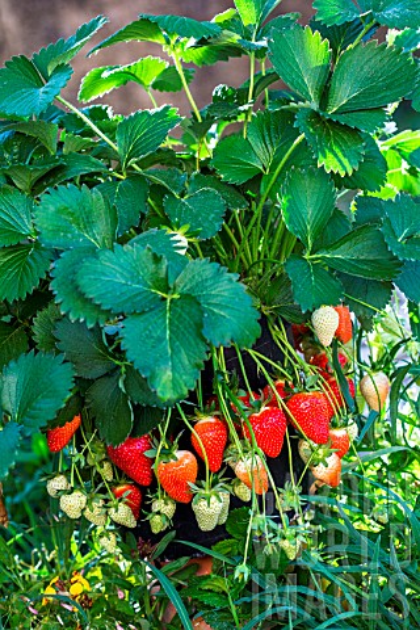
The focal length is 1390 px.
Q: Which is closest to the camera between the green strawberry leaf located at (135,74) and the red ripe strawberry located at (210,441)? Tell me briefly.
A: That's the red ripe strawberry.
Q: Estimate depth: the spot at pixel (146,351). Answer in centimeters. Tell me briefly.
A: It's about 83.8 centimetres away.
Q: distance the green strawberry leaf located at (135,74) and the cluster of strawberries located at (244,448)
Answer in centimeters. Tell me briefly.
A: It's about 34.3 centimetres.
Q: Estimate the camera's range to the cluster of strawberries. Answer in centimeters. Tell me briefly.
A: Its depth is about 96.1 centimetres.
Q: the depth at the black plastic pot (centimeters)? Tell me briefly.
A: The camera is 101.6 centimetres from the black plastic pot.
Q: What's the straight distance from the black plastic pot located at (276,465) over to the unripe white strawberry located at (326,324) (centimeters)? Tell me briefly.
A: About 11.7 centimetres, straight-line.
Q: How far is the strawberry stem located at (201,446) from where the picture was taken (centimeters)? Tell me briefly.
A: Roughly 95.1 centimetres from the viewpoint.
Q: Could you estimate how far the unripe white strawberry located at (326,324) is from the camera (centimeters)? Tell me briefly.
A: The camera is 97.0 centimetres from the unripe white strawberry located at (326,324).
